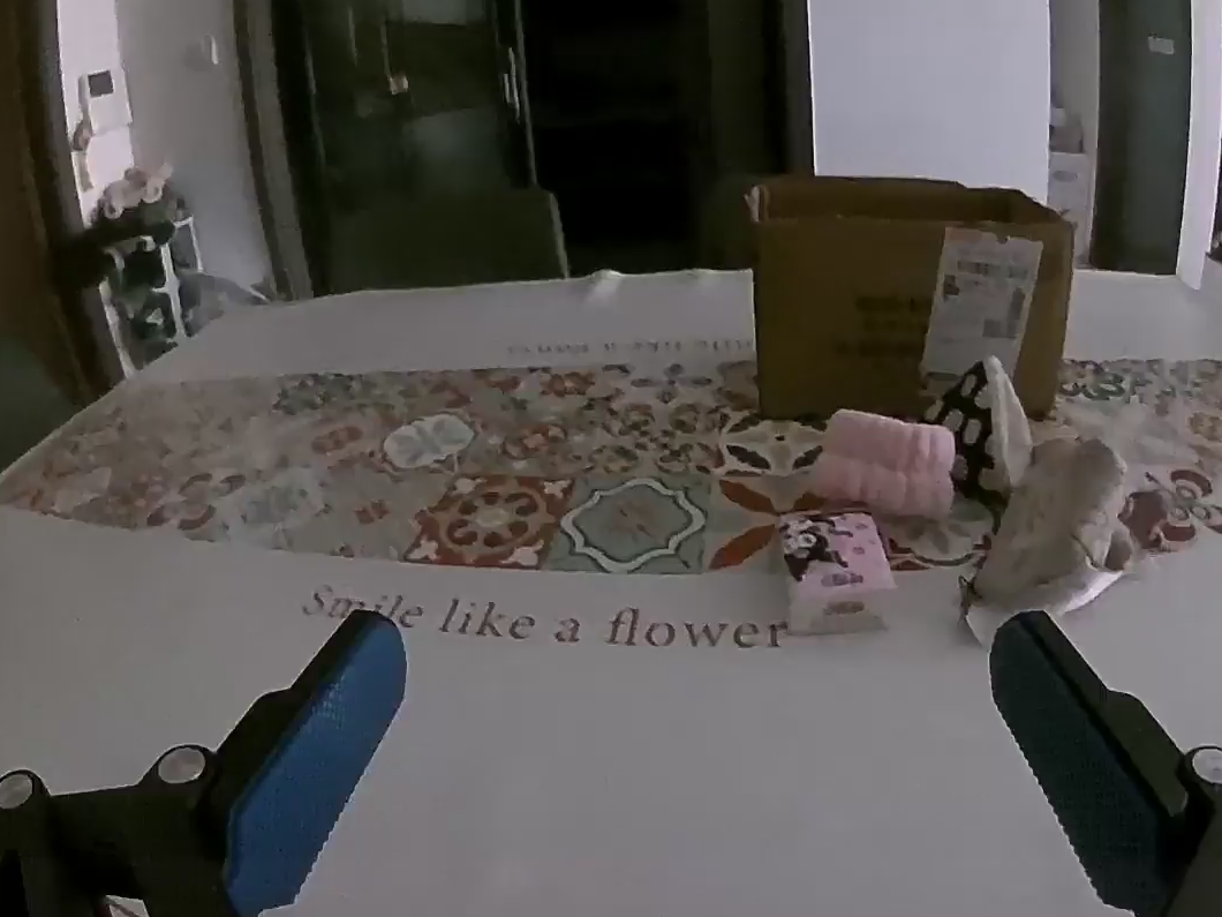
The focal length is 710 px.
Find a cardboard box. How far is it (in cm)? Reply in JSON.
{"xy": [850, 253], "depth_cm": 46.5}
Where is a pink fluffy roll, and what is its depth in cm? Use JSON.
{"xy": [894, 466], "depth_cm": 37.8}
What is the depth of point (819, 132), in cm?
156.4
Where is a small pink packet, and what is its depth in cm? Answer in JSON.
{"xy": [836, 560], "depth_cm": 34.3}
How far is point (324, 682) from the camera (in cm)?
7.9
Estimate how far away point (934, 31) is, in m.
1.425
